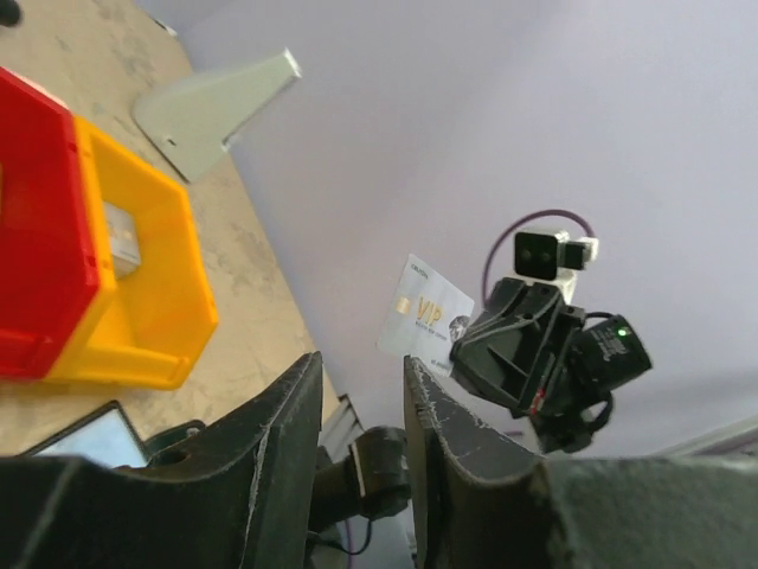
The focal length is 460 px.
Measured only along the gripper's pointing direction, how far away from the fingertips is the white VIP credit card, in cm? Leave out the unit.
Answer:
8.7
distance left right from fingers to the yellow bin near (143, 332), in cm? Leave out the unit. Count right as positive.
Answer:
-19.6
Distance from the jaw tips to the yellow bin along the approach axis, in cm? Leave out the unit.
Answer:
15.2
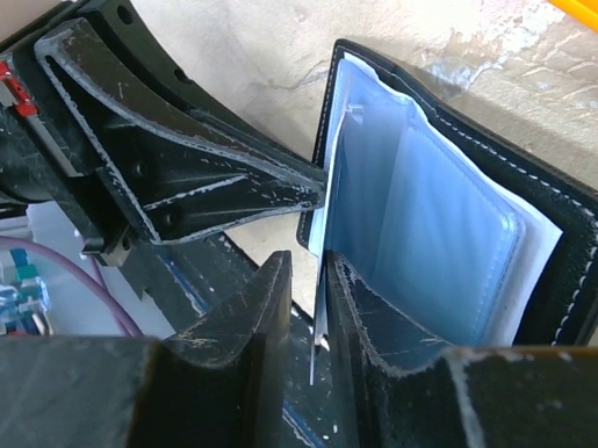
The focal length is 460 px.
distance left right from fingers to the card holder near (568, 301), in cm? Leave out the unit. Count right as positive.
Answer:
7.3
